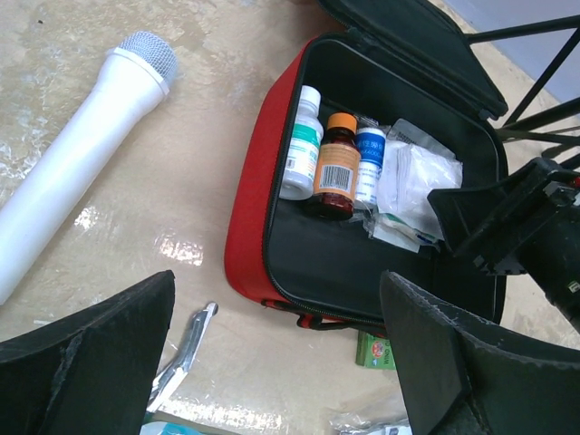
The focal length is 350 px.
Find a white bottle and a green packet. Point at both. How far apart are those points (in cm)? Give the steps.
White bottle: pixel (296, 188), depth ≈ 30.0 cm
Green packet: pixel (373, 349), depth ≈ 33.9 cm
Gap across the image ≈ 16.9 cm
Depth gap = 33.9 − 30.0 = 3.9 cm
Distance = √(gap across the image² + depth gap²) = √(16.9² + 3.9²) = 17.3 cm
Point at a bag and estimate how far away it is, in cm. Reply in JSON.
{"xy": [403, 62], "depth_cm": 31.3}
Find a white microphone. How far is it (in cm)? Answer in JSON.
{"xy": [140, 68], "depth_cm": 24.9}
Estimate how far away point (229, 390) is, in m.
0.286
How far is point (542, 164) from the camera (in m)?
0.236
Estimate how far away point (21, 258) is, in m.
0.219
